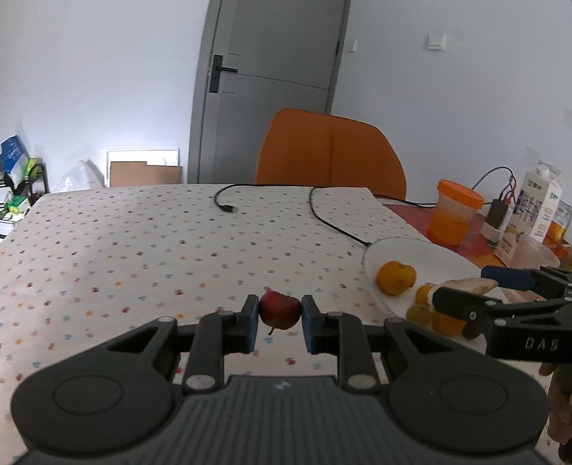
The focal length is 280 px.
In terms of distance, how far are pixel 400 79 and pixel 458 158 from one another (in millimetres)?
510

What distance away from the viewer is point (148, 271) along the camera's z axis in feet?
0.86

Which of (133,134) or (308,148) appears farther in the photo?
(133,134)

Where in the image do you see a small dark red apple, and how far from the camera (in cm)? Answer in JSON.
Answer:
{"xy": [279, 312], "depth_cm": 13.9}

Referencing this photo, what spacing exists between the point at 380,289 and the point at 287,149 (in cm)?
50.1

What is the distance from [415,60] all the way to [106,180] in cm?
179.6

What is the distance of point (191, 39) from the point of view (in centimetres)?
121.5

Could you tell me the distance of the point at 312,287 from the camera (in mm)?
287

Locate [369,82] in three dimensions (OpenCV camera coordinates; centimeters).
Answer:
(45.7, -81.9, 130.1)

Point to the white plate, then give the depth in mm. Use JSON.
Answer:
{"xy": [402, 244], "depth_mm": 342}

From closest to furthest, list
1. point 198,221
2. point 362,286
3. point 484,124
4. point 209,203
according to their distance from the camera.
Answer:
1. point 362,286
2. point 198,221
3. point 209,203
4. point 484,124

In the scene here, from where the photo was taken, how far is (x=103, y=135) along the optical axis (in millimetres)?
1296

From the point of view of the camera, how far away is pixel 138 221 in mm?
346

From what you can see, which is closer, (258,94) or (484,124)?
(484,124)

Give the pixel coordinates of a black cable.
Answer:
(321, 219)

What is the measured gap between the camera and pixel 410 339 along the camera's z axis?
0.08m

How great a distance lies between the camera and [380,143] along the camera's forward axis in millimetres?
792

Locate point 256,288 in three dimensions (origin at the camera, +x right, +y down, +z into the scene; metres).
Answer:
(-0.030, 0.056, 0.273)

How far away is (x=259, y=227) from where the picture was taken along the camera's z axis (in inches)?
15.18

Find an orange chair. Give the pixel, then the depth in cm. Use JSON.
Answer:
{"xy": [329, 156], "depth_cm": 78.0}

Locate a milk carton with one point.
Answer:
(539, 204)

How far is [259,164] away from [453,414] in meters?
0.65
